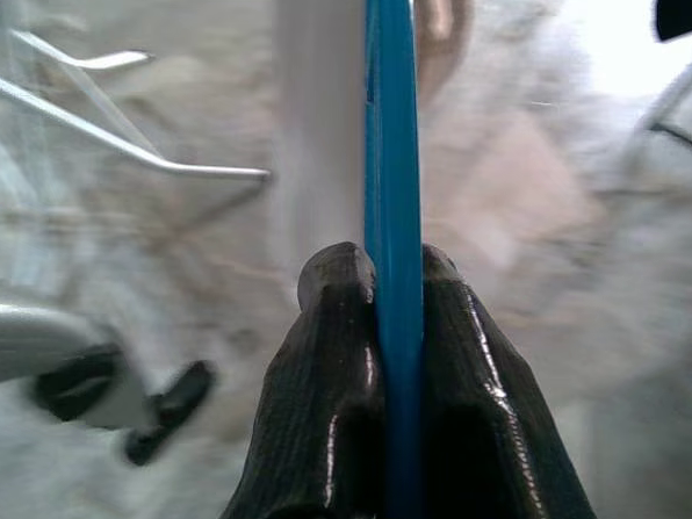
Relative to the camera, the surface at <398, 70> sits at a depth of 0.075 metres.
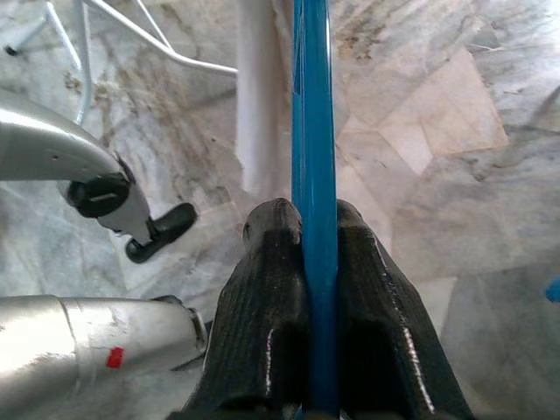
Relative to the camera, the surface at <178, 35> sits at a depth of 1.040 metres.
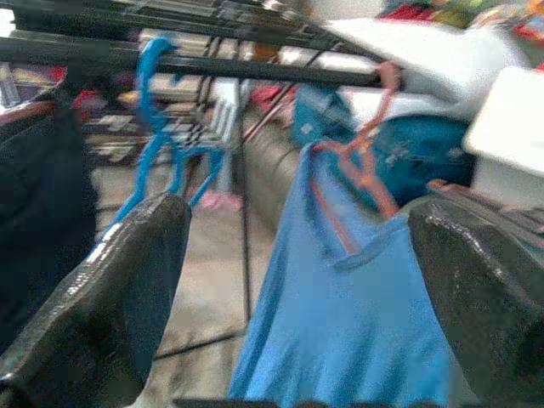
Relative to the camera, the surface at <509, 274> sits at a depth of 0.064 metres.
